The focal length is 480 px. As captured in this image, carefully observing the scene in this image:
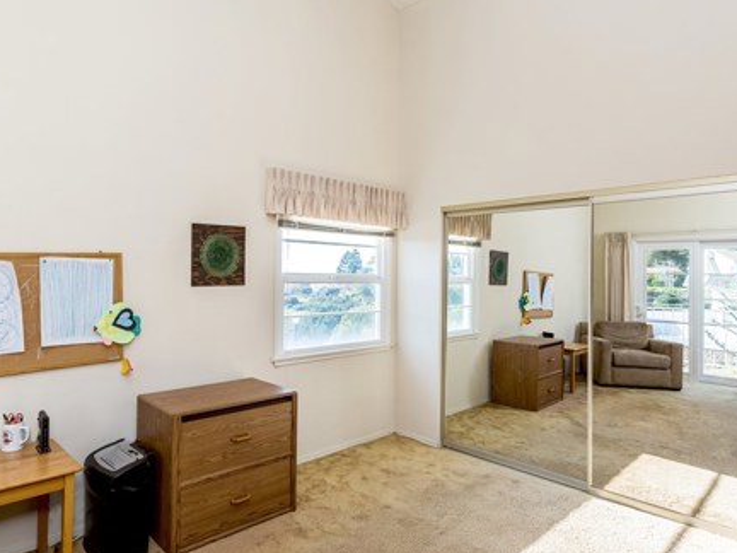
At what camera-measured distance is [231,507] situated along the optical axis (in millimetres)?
2504

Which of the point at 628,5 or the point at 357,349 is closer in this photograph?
the point at 628,5

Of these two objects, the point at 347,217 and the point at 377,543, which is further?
the point at 347,217

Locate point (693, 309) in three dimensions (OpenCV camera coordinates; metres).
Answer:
(2.18, 0.23, 3.37)

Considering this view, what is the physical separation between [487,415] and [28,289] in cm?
343

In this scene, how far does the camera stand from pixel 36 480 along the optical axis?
1.86 metres

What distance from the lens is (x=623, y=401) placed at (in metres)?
3.54

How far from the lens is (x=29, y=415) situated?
2263mm

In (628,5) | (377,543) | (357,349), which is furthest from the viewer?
(357,349)

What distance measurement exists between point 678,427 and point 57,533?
4.03 metres

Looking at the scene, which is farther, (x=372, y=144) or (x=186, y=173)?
(x=372, y=144)

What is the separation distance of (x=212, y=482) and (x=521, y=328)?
249 cm

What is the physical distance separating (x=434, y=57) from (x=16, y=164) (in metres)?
3.16

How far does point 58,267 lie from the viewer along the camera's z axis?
2.35 metres

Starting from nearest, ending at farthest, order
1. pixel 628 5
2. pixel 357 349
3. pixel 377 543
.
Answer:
pixel 377 543, pixel 628 5, pixel 357 349

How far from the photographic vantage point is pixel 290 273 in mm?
3484

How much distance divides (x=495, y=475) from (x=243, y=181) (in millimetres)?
2711

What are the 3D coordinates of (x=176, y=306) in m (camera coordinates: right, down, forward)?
(-1.18, 0.19, 2.83)

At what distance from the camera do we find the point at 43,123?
7.62ft

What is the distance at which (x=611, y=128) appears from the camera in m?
3.11

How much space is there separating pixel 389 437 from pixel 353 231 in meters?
1.83

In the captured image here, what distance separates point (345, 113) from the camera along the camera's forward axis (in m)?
3.84

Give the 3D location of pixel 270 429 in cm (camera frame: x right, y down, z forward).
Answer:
(-58, 89, 269)
